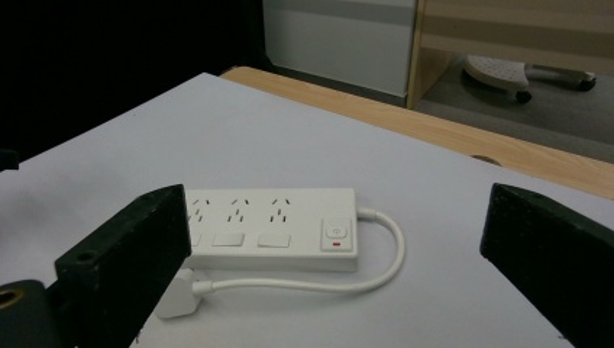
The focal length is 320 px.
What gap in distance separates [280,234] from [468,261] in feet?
0.570

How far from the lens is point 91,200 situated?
1.298ft

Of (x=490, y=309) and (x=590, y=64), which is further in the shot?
(x=590, y=64)

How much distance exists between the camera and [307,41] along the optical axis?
1659 millimetres

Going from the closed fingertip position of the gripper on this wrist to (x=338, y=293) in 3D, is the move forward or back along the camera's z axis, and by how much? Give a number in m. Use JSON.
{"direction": "forward", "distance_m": 0.162}

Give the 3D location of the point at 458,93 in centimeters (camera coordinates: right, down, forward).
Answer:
(79.2, -41.8, 163.5)

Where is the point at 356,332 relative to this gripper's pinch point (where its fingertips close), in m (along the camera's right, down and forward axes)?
(0.031, 0.119, 0.136)

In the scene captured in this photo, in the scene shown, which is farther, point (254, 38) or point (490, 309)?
point (254, 38)

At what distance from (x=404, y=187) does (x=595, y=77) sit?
193.3 cm

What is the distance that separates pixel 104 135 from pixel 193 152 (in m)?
0.181

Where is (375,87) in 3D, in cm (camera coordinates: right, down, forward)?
(35.0, -43.4, 158.9)

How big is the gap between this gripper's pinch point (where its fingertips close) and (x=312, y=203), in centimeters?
21.1

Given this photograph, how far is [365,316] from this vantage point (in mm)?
257

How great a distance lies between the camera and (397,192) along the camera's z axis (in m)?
0.357

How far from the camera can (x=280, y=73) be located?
188.1cm

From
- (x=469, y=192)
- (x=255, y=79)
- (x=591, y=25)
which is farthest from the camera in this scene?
(x=591, y=25)

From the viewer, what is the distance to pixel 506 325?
0.793 feet

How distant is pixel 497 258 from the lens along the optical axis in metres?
0.088

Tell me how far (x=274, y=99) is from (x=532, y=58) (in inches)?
44.80

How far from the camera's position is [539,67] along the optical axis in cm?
176.3

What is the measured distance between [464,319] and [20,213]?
1.660 ft

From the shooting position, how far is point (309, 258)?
279 mm

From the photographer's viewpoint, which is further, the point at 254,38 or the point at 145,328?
the point at 254,38

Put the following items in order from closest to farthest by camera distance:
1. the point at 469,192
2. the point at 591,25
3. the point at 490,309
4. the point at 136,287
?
1. the point at 136,287
2. the point at 490,309
3. the point at 469,192
4. the point at 591,25

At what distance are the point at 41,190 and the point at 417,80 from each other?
58.35 inches

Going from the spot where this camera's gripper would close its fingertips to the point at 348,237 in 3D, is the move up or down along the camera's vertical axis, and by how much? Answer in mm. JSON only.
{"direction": "down", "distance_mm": 51}

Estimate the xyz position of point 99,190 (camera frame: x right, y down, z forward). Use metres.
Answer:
(-0.271, 0.022, 0.409)
